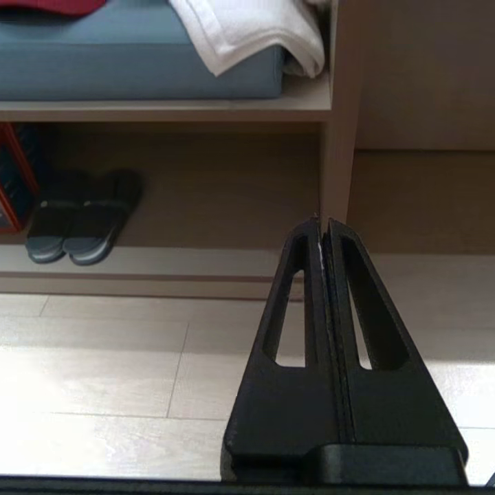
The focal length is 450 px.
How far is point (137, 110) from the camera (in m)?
0.621
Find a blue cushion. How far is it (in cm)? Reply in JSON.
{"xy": [48, 62], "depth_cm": 60.2}
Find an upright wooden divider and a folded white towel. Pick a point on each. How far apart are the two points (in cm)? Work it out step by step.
Upright wooden divider: pixel (337, 124), depth ≈ 62.4 cm
Folded white towel: pixel (247, 34), depth ≈ 56.2 cm
Offset in the image plane ≈ 15.5 cm
Depth offset = 62.4 − 56.2 = 6.2 cm
Distance = √(offset in the image plane² + depth offset²) = √(15.5² + 6.2²) = 16.7 cm
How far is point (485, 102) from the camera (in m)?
1.138
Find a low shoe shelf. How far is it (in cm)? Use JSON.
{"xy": [172, 265], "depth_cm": 89.5}
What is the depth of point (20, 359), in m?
0.837
